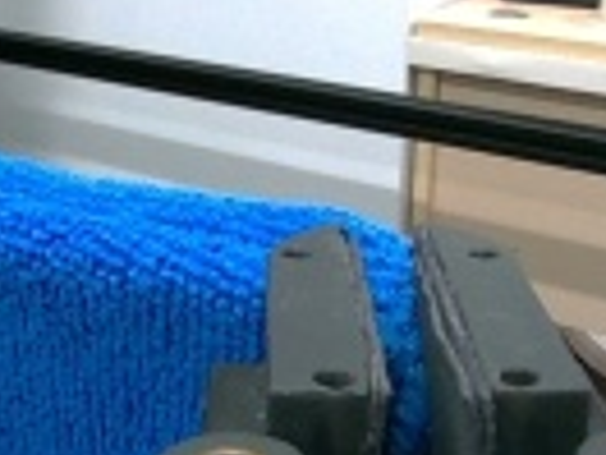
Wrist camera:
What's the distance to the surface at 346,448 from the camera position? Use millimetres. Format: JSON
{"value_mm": 77}
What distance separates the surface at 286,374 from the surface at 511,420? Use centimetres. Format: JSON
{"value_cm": 1.8}
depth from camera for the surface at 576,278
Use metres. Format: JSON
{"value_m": 1.413}
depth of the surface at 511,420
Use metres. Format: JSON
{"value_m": 0.076}
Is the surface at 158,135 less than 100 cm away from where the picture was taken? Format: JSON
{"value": false}
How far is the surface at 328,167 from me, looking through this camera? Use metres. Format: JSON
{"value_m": 1.525}
